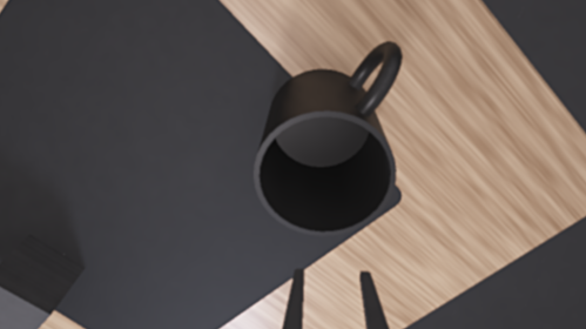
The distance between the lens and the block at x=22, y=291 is 0.316 metres.
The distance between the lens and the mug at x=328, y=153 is 0.300 metres.
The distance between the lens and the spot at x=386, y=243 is 0.342 metres.
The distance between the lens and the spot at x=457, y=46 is 0.265 metres.
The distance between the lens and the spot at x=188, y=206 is 0.332 metres.
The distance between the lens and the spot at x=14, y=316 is 0.321 metres.
